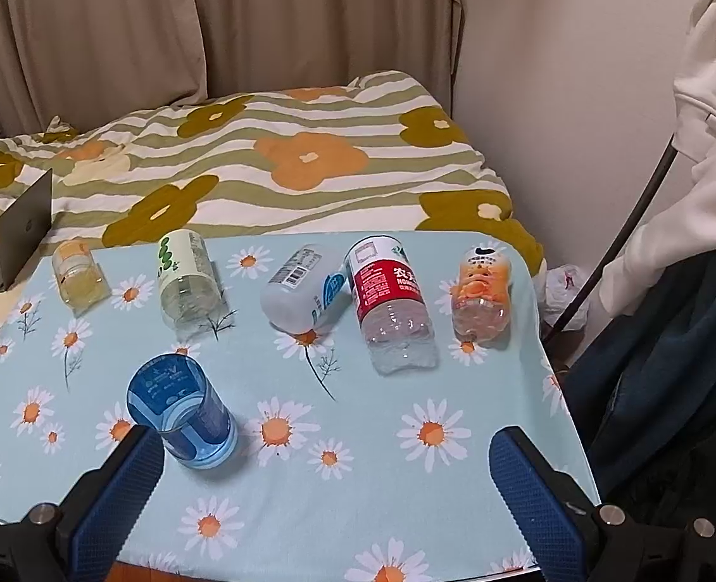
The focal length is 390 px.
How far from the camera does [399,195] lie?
0.71 meters

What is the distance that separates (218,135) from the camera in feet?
3.42

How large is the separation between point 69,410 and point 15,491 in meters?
0.11

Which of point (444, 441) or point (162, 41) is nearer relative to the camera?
point (444, 441)

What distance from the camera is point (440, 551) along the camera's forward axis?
24.5cm

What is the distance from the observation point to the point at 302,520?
0.859 feet

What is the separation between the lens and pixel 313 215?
741 mm

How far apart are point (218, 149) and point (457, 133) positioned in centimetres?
66.9

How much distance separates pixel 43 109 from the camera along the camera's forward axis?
1.21 meters

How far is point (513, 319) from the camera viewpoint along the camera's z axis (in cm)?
38.5

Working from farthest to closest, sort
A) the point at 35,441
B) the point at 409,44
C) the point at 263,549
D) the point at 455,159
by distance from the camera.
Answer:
the point at 409,44
the point at 455,159
the point at 35,441
the point at 263,549

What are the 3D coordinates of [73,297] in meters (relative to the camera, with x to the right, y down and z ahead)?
(-0.342, 0.002, 0.380)

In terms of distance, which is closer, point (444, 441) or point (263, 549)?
point (263, 549)

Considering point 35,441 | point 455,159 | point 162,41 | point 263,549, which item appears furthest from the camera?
point 162,41

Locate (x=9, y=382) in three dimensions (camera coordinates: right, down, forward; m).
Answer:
(-0.418, 0.102, 0.319)

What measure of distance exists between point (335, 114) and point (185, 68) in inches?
25.67

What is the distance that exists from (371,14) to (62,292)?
59.05 inches

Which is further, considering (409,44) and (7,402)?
(409,44)

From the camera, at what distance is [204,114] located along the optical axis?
120.5 cm

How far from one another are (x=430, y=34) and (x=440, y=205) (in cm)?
109.4

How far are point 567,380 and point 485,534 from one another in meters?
0.18

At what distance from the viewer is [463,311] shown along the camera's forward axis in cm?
36.2

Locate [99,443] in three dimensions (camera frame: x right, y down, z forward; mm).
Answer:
(-245, 143, 289)
